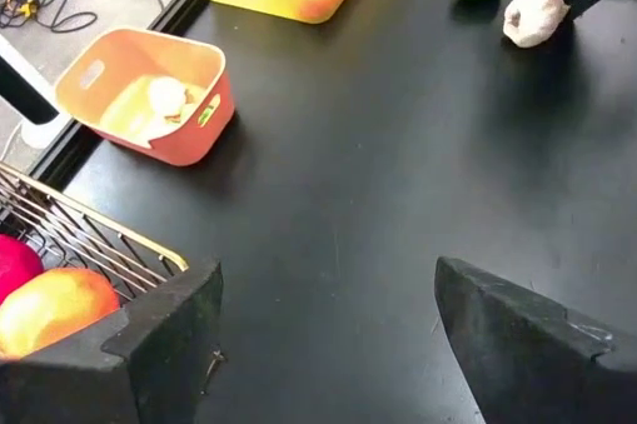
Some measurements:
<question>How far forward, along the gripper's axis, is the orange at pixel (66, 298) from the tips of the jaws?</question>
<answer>0.126 m</answer>
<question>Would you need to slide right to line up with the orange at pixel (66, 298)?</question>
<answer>no</answer>
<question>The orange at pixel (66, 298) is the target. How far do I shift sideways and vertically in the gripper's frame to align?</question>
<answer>left 0.157 m and down 0.092 m</answer>
